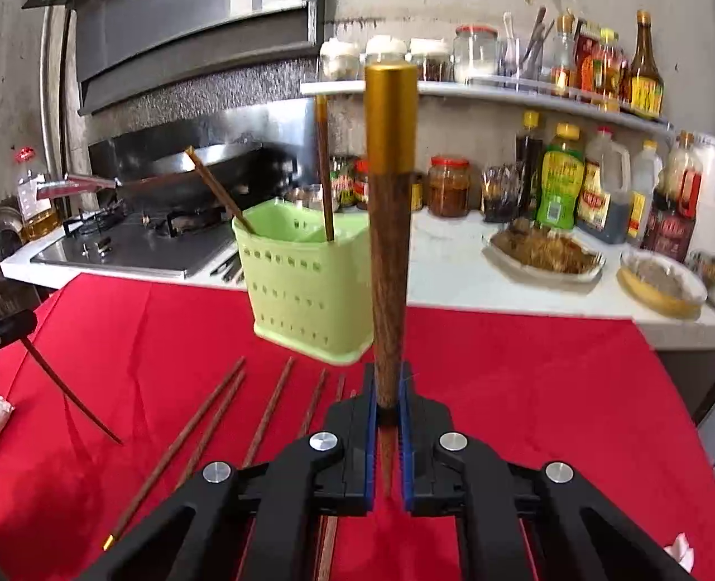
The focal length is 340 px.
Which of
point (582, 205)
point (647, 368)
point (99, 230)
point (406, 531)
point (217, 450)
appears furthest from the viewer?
point (99, 230)

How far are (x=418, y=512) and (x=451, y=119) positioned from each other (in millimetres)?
778

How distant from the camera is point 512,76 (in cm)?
52.4

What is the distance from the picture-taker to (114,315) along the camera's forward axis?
428 millimetres

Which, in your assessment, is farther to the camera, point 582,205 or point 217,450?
point 582,205

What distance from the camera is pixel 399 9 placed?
0.568 metres

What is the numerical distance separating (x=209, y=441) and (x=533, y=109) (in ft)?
2.674

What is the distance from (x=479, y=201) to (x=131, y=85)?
105.8 centimetres

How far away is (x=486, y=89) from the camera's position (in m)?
0.524

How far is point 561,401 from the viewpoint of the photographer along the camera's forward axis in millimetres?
279

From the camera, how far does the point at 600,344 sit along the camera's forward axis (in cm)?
33.9

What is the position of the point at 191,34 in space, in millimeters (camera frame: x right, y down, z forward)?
(-450, -658, 632)

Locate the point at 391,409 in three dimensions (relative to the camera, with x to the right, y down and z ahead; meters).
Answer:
(0.010, 0.035, 0.095)

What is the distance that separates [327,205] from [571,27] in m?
0.671

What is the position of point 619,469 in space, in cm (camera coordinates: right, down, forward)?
(22.1, 15.7, 20.1)

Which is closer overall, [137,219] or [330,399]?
[330,399]

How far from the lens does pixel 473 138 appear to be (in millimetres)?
691

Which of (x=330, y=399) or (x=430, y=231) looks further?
(x=430, y=231)

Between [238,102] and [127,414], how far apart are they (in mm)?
772

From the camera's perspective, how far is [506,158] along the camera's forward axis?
27.32 inches

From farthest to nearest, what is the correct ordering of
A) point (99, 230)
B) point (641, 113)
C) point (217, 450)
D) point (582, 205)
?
point (99, 230) → point (582, 205) → point (641, 113) → point (217, 450)

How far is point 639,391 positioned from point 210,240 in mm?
727

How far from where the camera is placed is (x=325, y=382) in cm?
32.7
